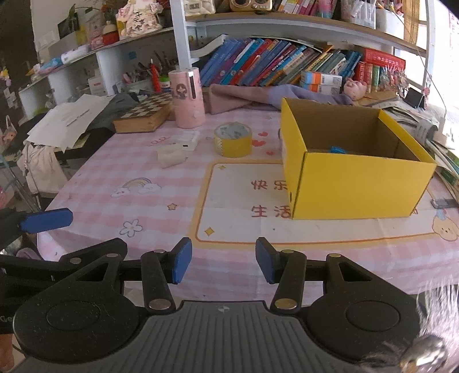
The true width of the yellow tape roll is 7.8 cm.
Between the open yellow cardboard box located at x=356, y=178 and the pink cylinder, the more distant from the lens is the pink cylinder.
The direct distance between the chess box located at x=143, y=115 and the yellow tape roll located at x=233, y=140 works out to 31.8 cm.
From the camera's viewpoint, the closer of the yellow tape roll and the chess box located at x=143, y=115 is the yellow tape roll.
